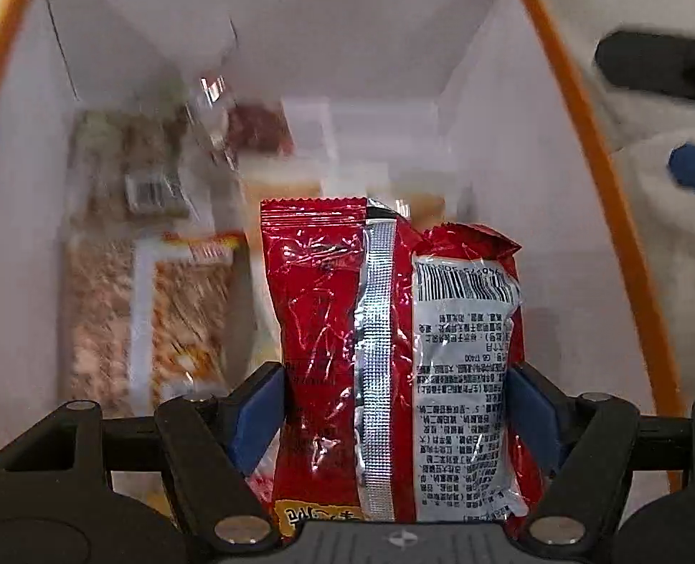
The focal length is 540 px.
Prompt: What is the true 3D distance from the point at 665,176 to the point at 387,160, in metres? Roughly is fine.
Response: 0.27 metres

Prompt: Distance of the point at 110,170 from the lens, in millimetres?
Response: 220 millimetres

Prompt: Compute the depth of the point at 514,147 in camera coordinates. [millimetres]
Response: 222 millimetres

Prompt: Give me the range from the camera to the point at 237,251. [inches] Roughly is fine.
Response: 9 inches

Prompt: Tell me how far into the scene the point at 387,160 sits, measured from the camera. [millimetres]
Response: 277 millimetres

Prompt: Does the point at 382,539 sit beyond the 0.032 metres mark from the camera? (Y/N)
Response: Y

